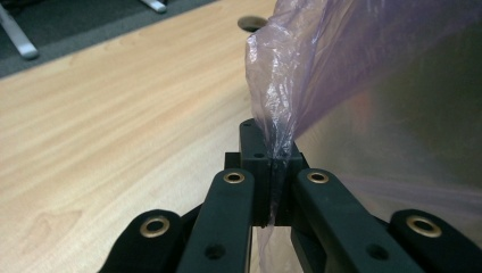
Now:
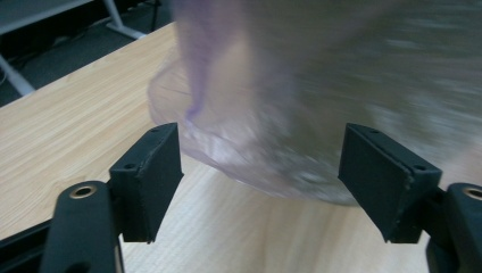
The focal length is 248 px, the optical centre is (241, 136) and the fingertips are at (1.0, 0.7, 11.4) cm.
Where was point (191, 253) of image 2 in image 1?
out of view
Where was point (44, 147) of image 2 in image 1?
[32, 156]
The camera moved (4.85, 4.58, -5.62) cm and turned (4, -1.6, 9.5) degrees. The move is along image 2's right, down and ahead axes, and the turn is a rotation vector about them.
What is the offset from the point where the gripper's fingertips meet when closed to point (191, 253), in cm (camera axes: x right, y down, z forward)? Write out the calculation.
Match in image 1: out of view, so can't triangulate
Depth ~ 18.2 cm
Right of the camera = (x - centre x) * depth / focal length = (191 - 241) * 18.2 / 248 = -3.7 cm
Down from the camera = (y - centre y) * depth / focal length = (253 - 136) * 18.2 / 248 = 8.6 cm
Offset = (right, down, depth) - fingertips = (-3.7, 8.6, 18.2) - (1.0, 0.7, 11.4) = (-4.7, 7.9, 6.8) cm
Would the fingertips close on that exact spot? no
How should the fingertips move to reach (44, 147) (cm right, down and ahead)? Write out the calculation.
Match in image 1: (32, 156)
Lens distortion: small
Without the rotation = (32, 156) rotated by (-4, 1.6, -9.5) degrees = (48, 206)
Shift in y = 206 - 147 = 59 px
Pixels from centre = 206 - 136 = 70 px
Depth = (focal length * move down - pixels from centre * move ahead) / shift = (248 * 4.58 - 70 * (-5.62)) / 59 = (1135.84 - (-393.4)) / 59 = 1529.24 / 59 = 25.9 cm
Right of the camera ~ -20.8 cm
Down from the camera ~ 1.1 cm
Offset = (right, down, depth) - fingertips = (-20.8, 1.1, 25.9) - (1.0, 0.7, 11.4) = (-21.8, 0.4, 14.5) cm
Would the fingertips close on that exact spot? no
